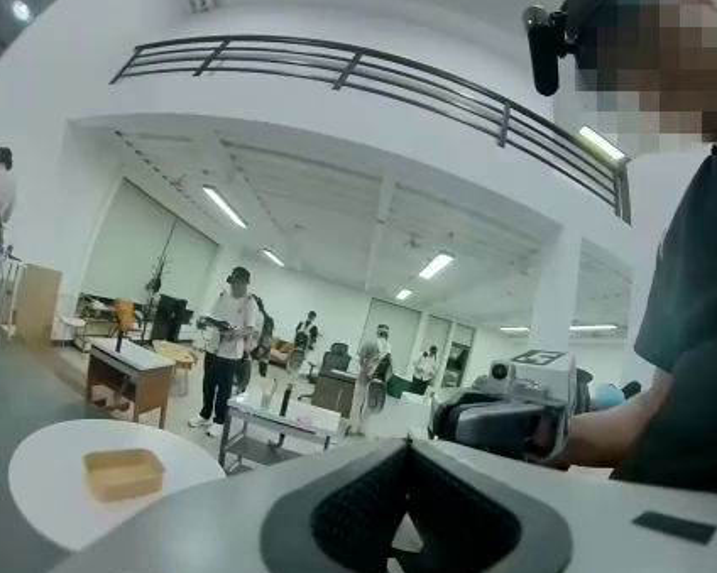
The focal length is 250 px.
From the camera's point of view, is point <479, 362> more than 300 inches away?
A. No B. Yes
A
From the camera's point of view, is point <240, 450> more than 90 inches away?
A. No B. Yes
A
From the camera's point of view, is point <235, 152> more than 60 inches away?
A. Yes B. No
A
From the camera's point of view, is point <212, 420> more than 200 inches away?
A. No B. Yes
A
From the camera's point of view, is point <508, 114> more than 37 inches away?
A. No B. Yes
B
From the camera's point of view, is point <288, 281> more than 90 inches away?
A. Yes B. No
A
